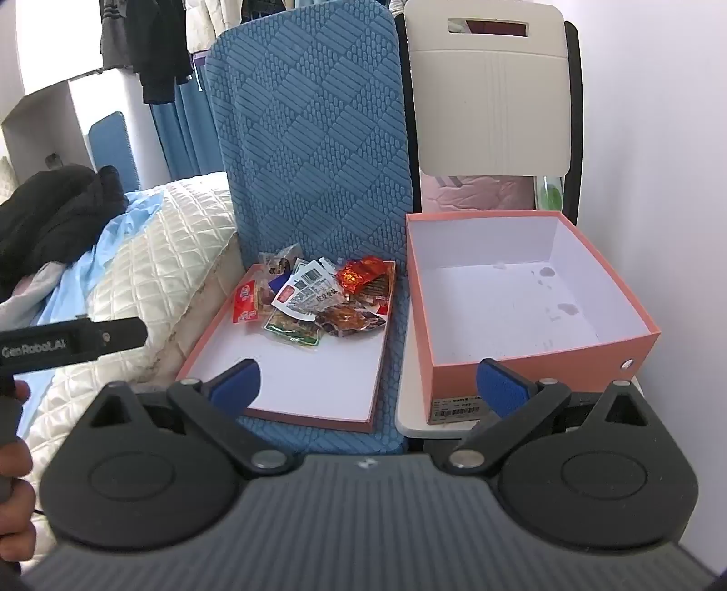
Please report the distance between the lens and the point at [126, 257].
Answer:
23.1 inches
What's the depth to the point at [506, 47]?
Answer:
16.3 inches
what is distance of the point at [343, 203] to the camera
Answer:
21.9 inches
